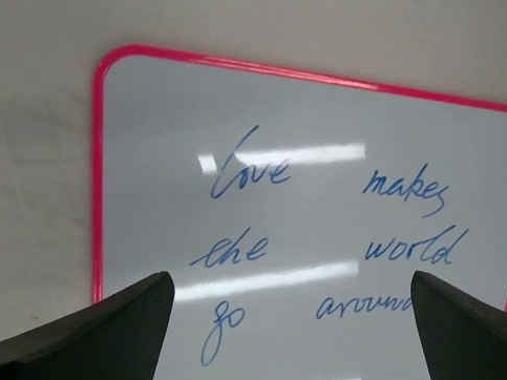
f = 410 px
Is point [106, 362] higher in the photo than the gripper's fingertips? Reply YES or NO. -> NO.
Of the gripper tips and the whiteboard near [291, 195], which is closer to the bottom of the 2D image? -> The gripper tips.
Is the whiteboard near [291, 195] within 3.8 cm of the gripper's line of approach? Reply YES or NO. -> NO
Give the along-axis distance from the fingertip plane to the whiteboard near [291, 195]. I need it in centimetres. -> Approximately 12.2 cm.
